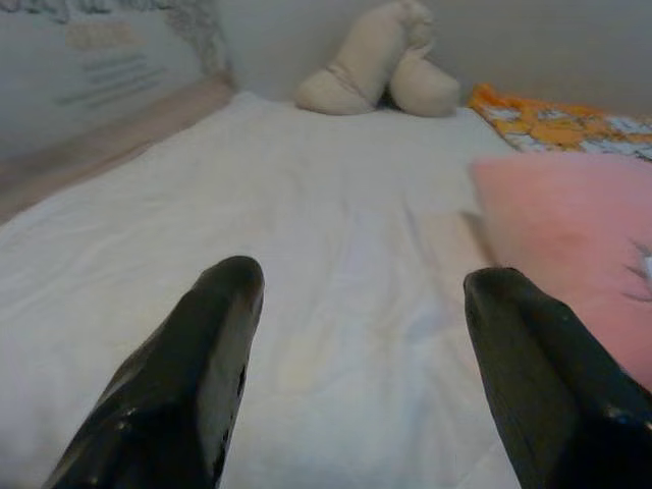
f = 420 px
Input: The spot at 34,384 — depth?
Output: 13.1 inches.
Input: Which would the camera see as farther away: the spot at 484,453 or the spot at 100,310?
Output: The spot at 100,310.
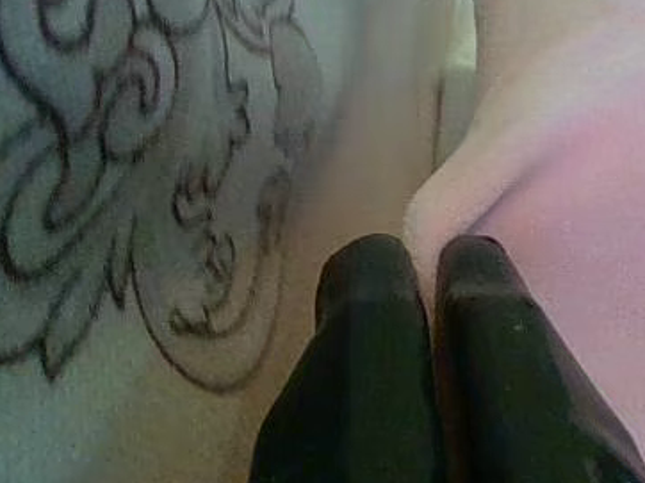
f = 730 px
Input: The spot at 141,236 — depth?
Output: 4.0 inches.
